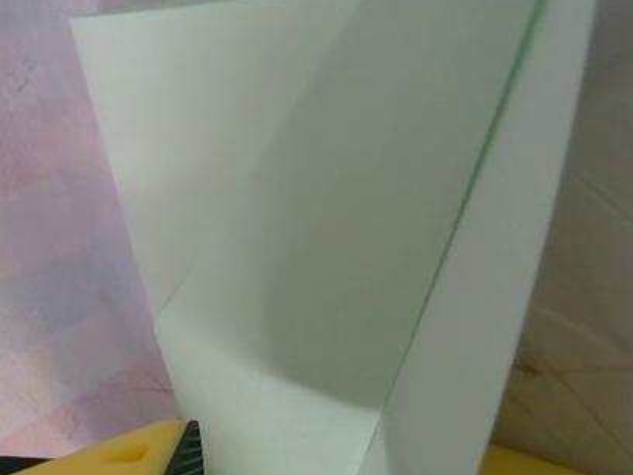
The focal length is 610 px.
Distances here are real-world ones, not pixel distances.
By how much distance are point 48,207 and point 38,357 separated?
75mm

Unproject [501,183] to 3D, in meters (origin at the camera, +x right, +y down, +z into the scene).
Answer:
(0.019, -0.006, 0.065)

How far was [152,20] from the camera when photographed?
94 millimetres

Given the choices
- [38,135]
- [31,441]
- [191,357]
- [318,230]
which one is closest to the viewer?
[318,230]

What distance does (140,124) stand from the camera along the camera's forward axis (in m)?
0.107

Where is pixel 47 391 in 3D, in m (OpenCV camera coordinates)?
(-0.095, 0.055, 0.211)

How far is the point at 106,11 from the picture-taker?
106 mm

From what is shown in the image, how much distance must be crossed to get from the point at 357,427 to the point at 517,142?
0.175 ft

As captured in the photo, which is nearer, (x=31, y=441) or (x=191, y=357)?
(x=191, y=357)

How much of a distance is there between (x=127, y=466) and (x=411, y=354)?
0.126 feet

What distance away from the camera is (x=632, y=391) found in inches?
2.67

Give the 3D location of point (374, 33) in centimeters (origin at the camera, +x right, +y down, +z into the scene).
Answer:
(0.7, -2.3, 6.9)

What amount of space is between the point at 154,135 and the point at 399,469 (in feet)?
0.220

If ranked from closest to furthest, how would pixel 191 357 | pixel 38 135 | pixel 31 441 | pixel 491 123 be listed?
1. pixel 491 123
2. pixel 191 357
3. pixel 38 135
4. pixel 31 441

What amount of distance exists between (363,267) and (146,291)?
67mm

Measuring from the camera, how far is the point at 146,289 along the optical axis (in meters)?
0.132

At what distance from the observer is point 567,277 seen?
0.222ft

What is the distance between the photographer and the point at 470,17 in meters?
0.061

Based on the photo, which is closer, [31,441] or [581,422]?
[581,422]

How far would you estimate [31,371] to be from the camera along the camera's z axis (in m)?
0.216

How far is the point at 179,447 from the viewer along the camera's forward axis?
0.258ft

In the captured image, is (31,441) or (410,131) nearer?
(410,131)
